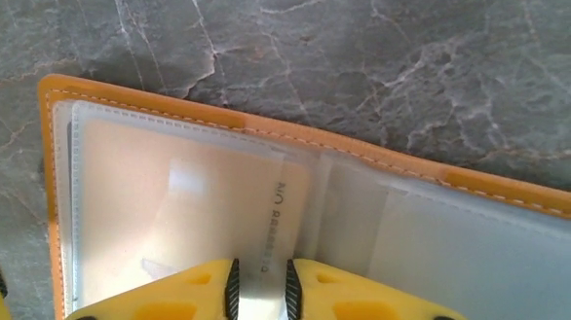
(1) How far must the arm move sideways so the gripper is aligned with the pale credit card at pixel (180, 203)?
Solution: 2.1 cm to the left.
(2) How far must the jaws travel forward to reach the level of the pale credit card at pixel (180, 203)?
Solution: 0.9 cm.
